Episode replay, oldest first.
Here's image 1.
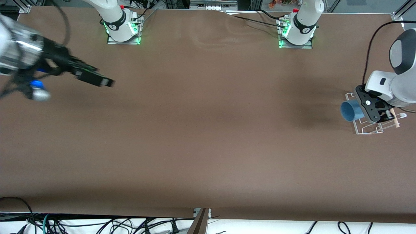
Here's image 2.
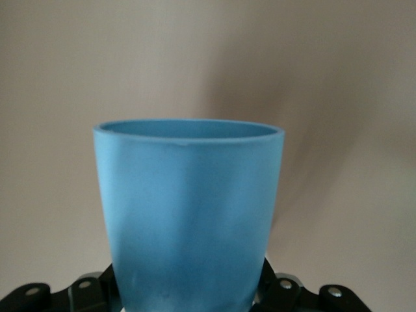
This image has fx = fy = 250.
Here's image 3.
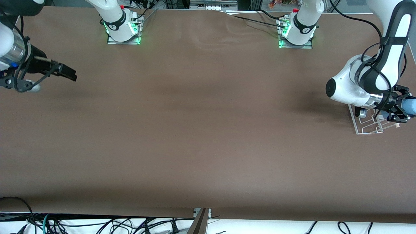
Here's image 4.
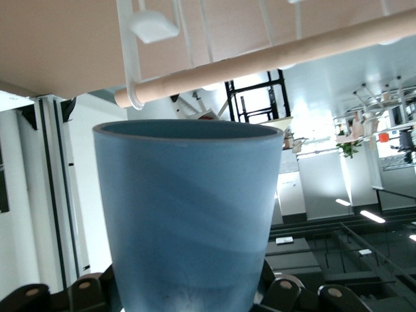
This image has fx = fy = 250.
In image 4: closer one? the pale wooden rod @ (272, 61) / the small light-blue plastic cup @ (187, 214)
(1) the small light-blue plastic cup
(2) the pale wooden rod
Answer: (1)
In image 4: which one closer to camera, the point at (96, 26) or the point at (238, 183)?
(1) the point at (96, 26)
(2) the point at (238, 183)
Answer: (2)
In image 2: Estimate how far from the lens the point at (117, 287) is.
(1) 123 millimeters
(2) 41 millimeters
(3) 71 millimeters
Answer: (1)
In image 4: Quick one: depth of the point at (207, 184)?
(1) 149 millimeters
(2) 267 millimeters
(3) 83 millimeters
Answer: (3)
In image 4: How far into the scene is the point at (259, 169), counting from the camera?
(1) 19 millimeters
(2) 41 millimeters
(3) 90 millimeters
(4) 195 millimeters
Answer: (3)
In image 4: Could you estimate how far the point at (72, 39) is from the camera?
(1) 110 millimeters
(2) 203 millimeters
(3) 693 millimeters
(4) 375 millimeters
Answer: (4)
